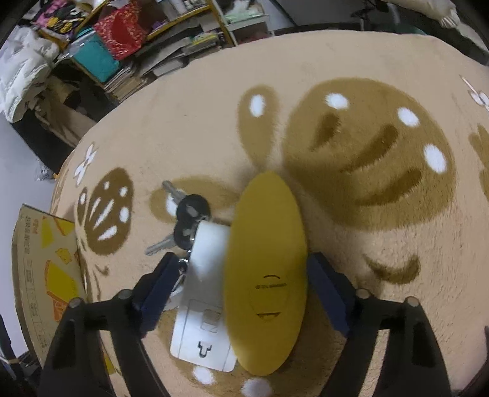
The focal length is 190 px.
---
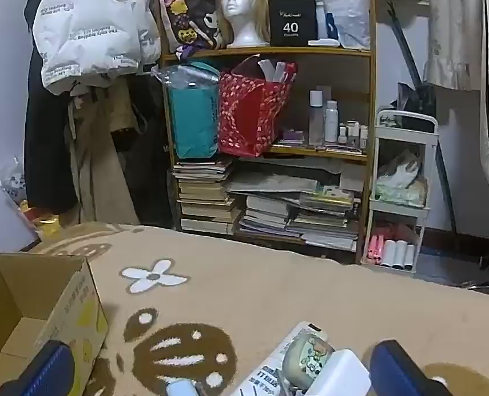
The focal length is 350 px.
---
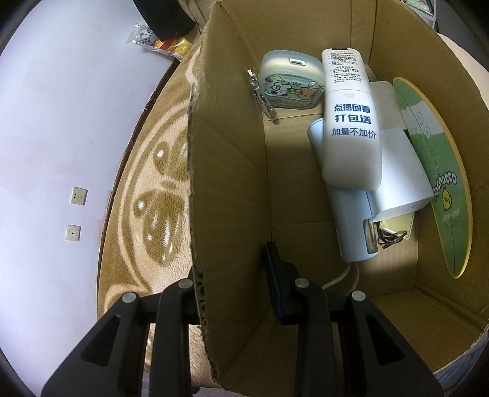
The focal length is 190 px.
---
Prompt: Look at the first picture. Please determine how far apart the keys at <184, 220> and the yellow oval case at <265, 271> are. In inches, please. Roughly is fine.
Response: 3 in.

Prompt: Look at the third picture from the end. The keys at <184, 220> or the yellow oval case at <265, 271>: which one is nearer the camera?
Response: The yellow oval case.

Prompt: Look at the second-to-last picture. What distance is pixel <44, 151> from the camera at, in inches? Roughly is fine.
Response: 43 in.

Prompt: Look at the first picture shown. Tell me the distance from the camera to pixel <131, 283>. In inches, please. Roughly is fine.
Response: 6 in.

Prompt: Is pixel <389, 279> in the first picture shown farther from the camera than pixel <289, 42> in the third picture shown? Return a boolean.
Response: False

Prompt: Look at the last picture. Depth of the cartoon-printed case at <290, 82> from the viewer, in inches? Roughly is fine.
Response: 5 in.

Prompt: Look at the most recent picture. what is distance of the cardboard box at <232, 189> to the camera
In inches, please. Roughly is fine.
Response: 4 in.

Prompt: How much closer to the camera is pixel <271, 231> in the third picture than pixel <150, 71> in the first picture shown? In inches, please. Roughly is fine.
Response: 24 in.

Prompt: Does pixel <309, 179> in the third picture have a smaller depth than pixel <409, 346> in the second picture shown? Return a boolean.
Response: True

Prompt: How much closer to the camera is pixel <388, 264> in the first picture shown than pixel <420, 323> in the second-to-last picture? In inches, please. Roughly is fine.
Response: 12 in.

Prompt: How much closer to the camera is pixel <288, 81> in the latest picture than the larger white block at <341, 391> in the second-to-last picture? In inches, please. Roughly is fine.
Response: 7 in.

